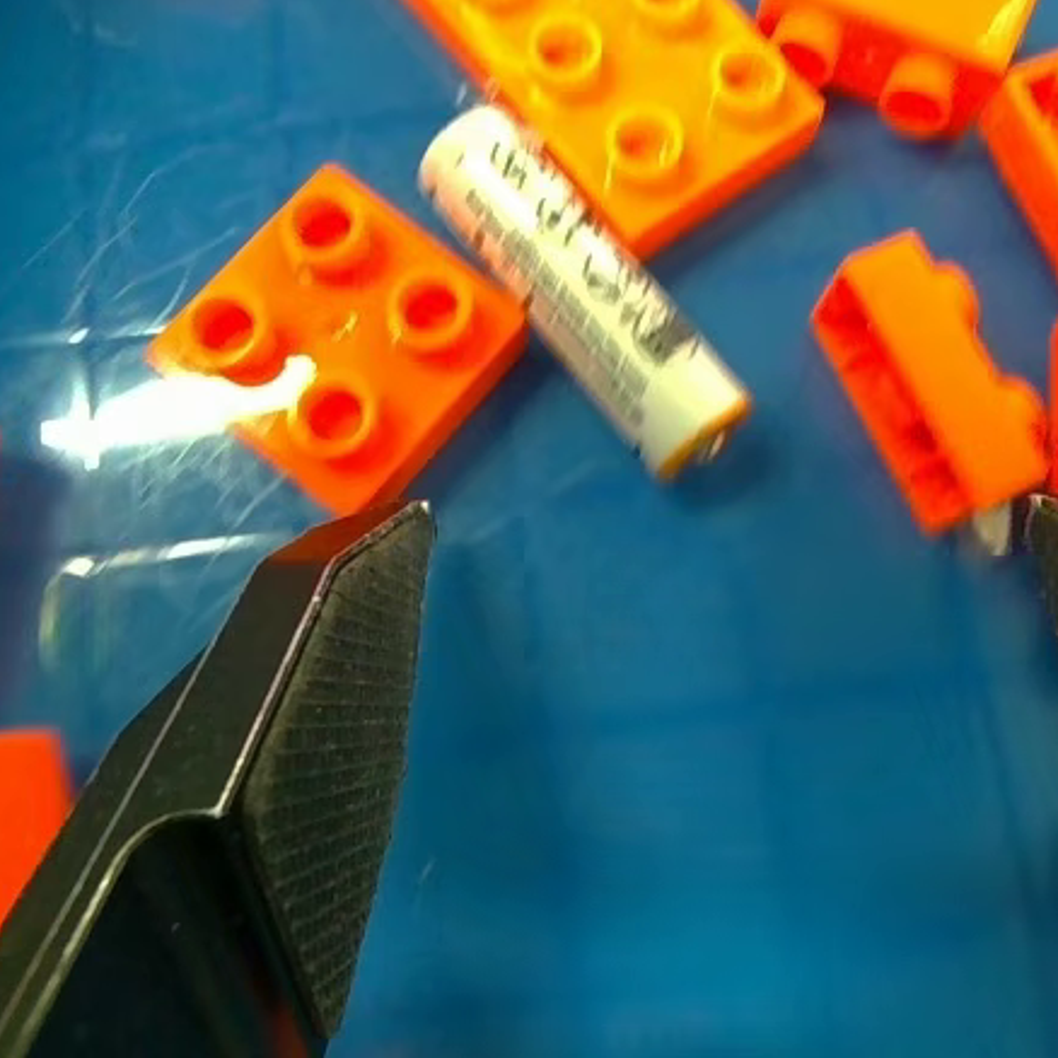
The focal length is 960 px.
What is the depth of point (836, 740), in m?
0.109
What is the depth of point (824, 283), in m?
0.124
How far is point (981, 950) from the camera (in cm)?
10.3
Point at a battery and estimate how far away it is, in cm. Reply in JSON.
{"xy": [605, 315], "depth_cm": 10.9}
